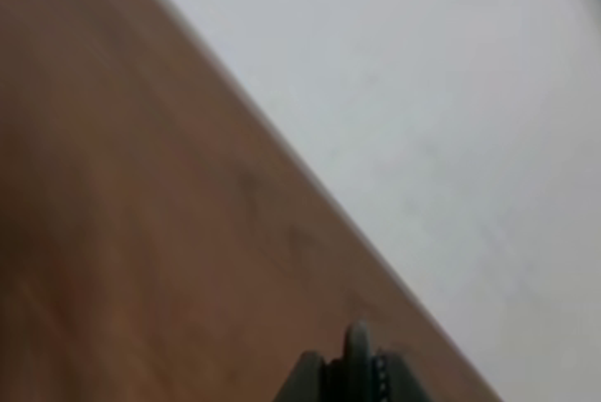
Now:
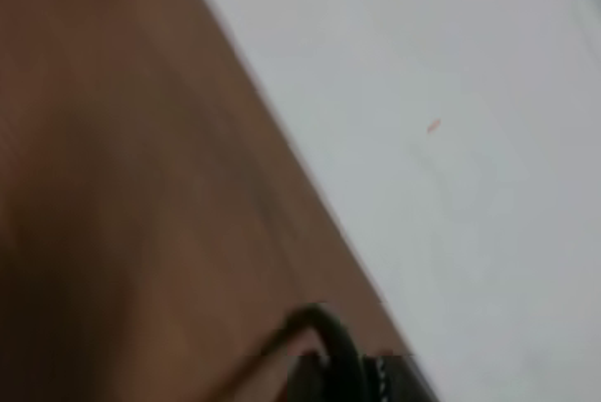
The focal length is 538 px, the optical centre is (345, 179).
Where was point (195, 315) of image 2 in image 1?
[23, 150]
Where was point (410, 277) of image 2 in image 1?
[284, 92]
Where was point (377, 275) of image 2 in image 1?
[250, 97]
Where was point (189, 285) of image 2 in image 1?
[7, 119]
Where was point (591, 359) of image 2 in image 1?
[474, 142]
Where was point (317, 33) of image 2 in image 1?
out of view
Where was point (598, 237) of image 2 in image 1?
[465, 9]
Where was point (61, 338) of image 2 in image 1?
out of view
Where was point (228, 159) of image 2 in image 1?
out of view
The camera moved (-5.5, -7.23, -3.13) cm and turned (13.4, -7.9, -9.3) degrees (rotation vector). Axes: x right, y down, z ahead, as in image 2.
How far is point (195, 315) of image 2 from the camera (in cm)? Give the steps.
Same point in image 1: (23, 150)
Lens distortion: small
Without the rotation = (23, 150) rotated by (-13.4, 7.9, 9.3) degrees = (114, 231)
Shift in y = 231 - 315 = -84 px
Pixels from centre = 231 - 179 = 52 px
Depth = (focal length * move down - pixels from centre * move ahead) / shift = (538 * (-7.23) - 52 * (-3.13)) / (-84) = (-3889.74 - (-162.76)) / (-84) = -3726.98 / (-84) = 44.4 cm
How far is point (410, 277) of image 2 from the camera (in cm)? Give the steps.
Same point in image 1: (284, 92)
Lens distortion: small
Without the rotation = (284, 92) rotated by (-13.4, 7.9, 9.3) degrees = (363, 216)
Shift in y = 216 - 277 = -61 px
Pixels from centre = 216 - 179 = 37 px
Depth = (focal length * move down - pixels from centre * move ahead) / shift = (538 * (-7.23) - 37 * (-3.13)) / (-61) = (-3889.74 - (-115.81)) / (-61) = -3773.93 / (-61) = 61.9 cm
